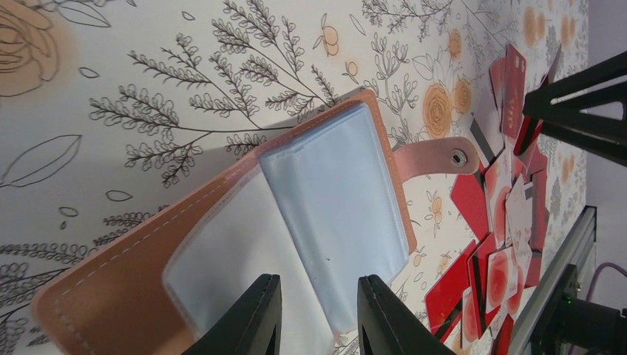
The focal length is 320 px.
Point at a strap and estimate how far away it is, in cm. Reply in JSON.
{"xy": [445, 155], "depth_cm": 17.6}
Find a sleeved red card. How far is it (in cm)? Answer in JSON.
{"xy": [443, 299], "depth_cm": 24.4}
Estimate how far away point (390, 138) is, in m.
0.189
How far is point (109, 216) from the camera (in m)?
0.098
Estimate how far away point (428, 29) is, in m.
0.208
